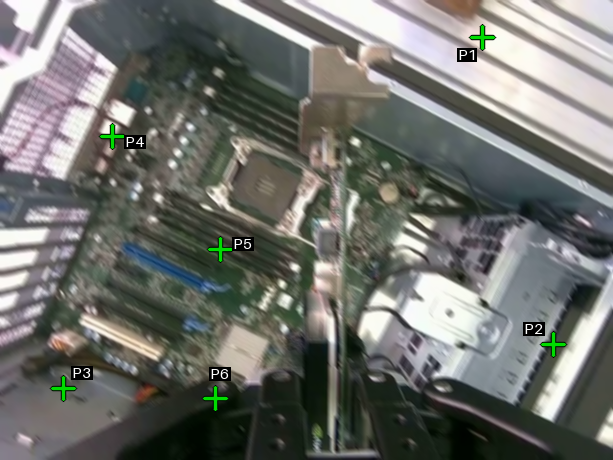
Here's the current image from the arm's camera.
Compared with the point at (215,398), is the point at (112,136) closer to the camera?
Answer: no
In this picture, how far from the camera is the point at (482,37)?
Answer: 0.405m
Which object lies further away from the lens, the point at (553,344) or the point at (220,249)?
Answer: the point at (220,249)
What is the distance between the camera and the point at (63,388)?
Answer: 0.330m
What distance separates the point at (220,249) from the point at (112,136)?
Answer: 0.146m
